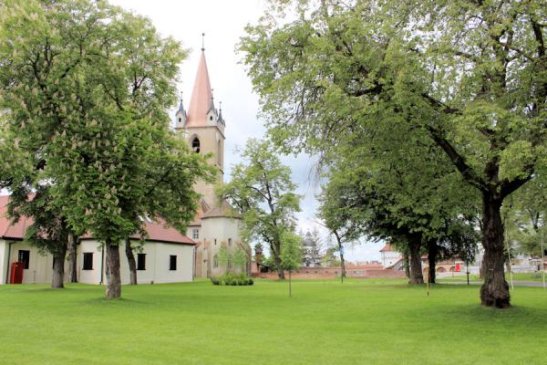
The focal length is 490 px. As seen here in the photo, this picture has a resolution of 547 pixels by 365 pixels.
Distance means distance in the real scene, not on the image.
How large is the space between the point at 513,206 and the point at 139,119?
1924cm

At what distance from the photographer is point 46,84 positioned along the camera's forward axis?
18.2 m

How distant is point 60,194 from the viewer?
18703mm

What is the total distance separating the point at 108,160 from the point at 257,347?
11.9 metres

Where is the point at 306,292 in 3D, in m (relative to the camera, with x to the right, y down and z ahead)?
(1.95, 6.44, 28.89)

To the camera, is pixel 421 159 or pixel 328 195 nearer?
pixel 421 159

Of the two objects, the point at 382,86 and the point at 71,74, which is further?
the point at 71,74

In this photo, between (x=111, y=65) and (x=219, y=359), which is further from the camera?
(x=111, y=65)

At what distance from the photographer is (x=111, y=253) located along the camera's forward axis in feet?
69.2

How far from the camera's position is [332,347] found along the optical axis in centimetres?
1002

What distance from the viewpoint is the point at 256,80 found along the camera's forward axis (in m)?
16.7

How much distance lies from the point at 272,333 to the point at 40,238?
23.1 metres

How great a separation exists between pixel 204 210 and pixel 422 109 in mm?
65367

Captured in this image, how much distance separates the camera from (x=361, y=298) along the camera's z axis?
890 inches

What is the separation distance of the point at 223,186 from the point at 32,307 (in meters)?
41.1

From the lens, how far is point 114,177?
1886cm

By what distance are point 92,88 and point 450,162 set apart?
549 inches

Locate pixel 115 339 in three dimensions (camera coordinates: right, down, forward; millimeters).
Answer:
(-3409, 3390, 10625)

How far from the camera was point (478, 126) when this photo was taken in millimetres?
12844

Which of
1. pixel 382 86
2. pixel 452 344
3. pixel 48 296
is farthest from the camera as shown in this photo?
pixel 48 296

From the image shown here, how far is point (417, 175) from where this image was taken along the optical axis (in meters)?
17.1

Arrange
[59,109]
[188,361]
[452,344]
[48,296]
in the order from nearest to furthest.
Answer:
1. [188,361]
2. [452,344]
3. [59,109]
4. [48,296]

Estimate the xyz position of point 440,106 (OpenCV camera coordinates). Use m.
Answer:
(5.04, -2.29, 14.86)
